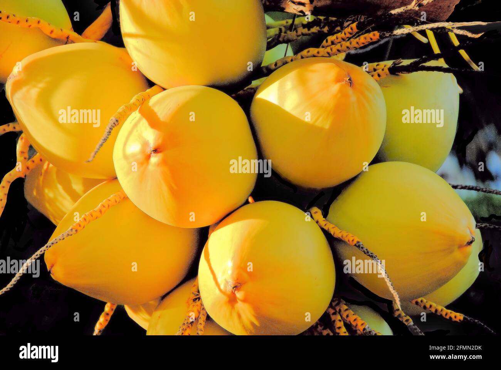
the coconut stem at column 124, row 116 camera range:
85.6 centimeters
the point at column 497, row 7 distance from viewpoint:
111.9 centimeters
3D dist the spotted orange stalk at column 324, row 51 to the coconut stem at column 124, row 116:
29.4 centimeters
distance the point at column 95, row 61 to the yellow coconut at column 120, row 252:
27.3 centimeters
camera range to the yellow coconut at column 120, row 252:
89.6 centimeters
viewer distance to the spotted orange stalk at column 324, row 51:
93.6 centimeters
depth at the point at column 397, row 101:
97.5 centimeters
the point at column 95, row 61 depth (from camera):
94.4 centimeters
